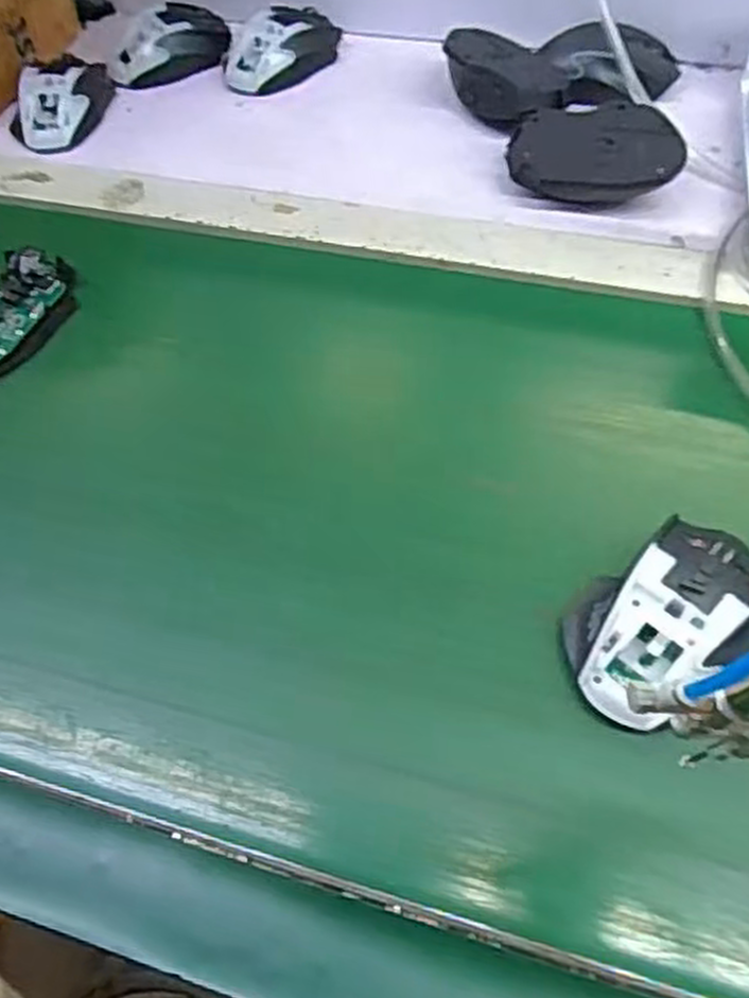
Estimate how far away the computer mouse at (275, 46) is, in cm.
74.8
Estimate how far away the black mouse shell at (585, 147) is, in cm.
61.1
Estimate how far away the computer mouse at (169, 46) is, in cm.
76.2
